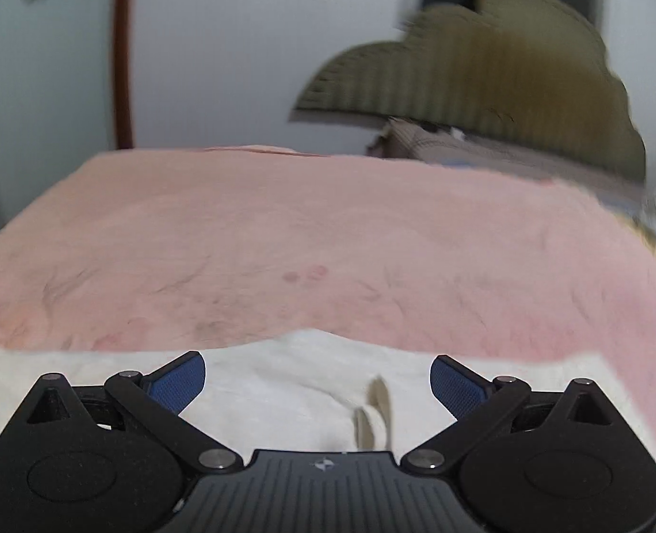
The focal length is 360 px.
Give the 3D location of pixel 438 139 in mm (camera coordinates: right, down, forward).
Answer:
(389, -447, 1157)

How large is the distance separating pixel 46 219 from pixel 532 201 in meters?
0.926

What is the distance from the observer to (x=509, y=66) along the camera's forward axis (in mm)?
1269

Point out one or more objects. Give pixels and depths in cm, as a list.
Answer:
- olive scalloped headboard (494,67): 126.9 cm
- pink bedcover (327,239): 46.0 cm
- pants (280,396): 25.3 cm

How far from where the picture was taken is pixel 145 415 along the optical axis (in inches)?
2.83

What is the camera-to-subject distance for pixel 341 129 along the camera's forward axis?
4.694ft

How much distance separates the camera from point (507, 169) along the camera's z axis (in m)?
1.100

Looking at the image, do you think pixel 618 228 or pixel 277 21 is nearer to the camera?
pixel 618 228

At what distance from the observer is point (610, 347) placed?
334 mm

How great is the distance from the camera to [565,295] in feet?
1.367

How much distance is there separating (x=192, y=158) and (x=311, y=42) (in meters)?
0.928

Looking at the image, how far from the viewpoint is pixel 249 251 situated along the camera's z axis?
416 mm

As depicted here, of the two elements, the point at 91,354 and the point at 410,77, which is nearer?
the point at 91,354

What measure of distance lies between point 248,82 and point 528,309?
1.365 metres

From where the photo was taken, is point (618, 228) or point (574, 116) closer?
point (618, 228)

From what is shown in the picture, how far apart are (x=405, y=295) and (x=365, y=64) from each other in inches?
47.68

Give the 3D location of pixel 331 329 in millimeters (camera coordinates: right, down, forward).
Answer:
(3, 58, 329)

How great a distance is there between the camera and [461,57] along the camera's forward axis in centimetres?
124.4
